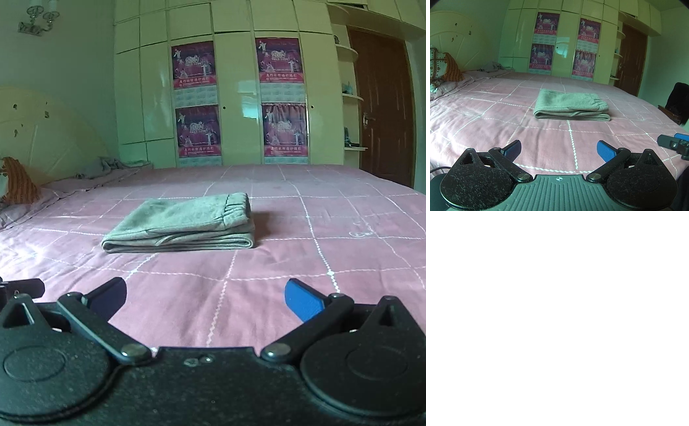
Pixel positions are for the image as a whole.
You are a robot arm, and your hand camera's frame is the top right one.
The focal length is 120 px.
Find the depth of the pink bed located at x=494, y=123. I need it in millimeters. About 333 mm
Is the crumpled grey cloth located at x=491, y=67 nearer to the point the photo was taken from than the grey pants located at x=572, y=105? No
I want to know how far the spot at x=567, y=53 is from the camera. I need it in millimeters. About 2085 mm
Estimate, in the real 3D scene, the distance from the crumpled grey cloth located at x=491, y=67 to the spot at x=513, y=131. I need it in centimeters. About 148.7 cm
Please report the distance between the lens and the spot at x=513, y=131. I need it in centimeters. About 31.4 cm
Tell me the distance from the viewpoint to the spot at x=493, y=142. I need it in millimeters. About 250 mm
